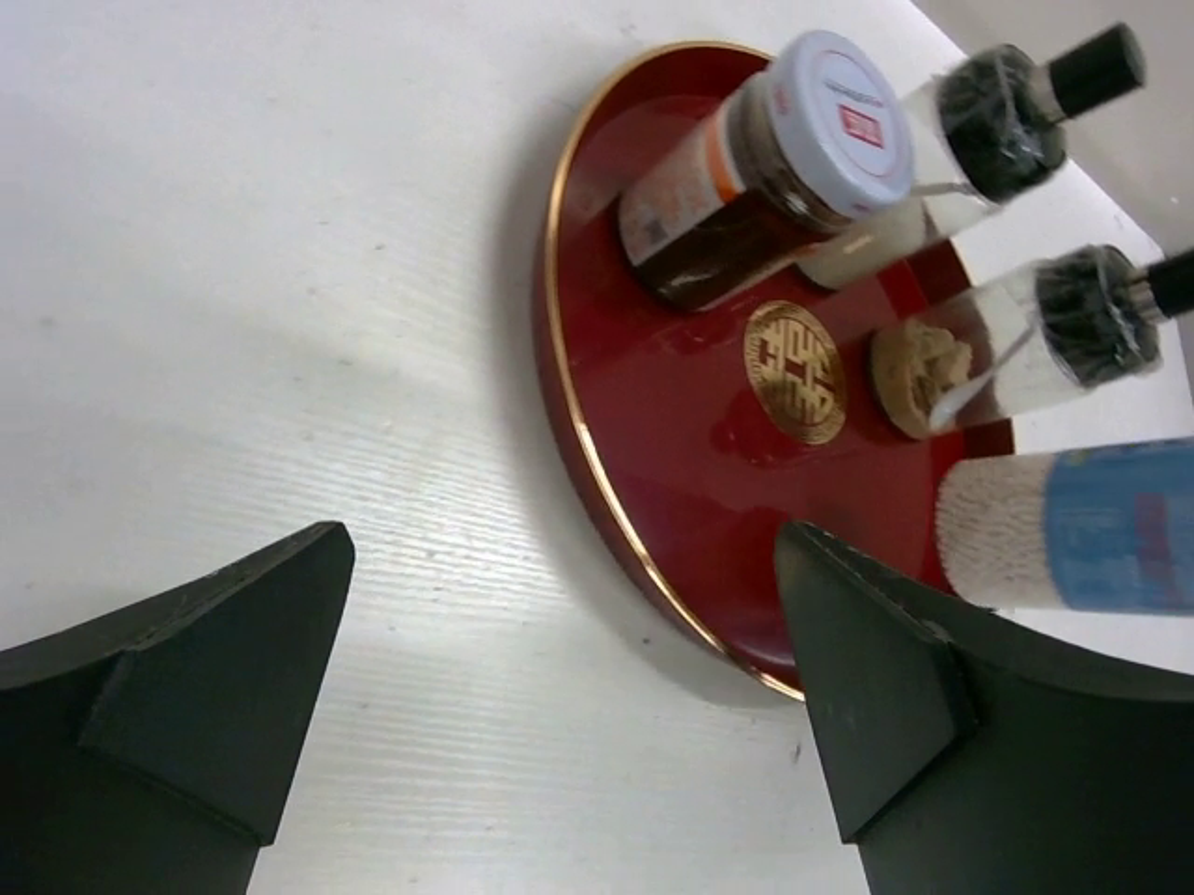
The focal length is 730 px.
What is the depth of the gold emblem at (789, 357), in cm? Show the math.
Real size ~ 7.1 cm
Endpoints: (769, 302), (821, 444)
Size in the image = sqrt((821 - 769)**2 + (444 - 302)**2) = 151 px
Depth = focal length * real size / size in the image = 730 * 7.1 / 151 = 34.3 cm
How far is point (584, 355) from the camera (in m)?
0.270
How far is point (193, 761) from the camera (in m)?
0.092
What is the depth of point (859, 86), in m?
0.236
